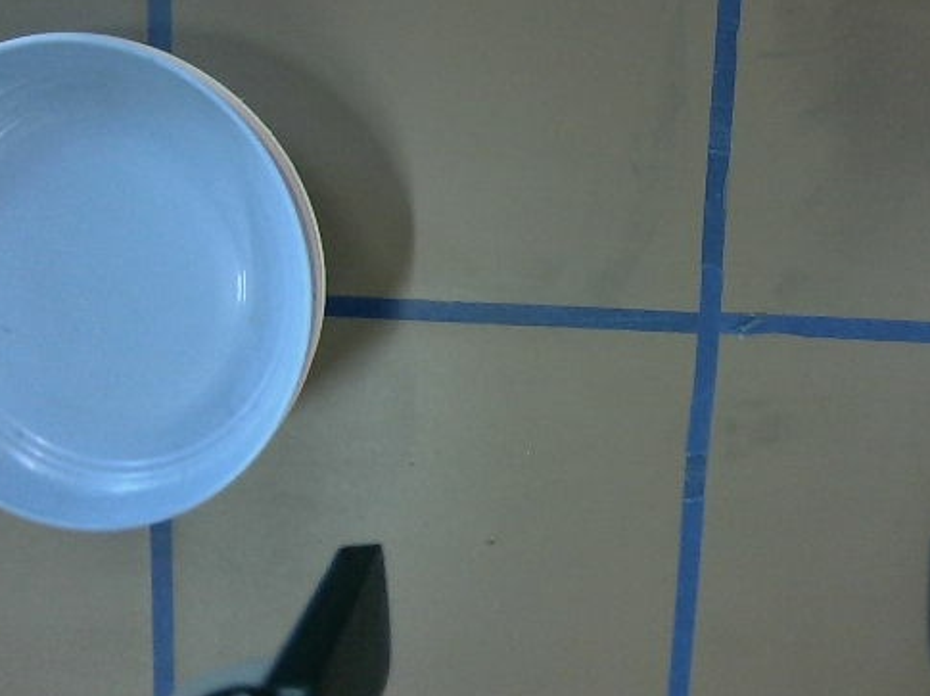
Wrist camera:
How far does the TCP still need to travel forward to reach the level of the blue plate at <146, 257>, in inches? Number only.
9.2

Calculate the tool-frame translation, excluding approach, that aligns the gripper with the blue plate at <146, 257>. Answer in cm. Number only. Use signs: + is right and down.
[-20.5, -2.4]

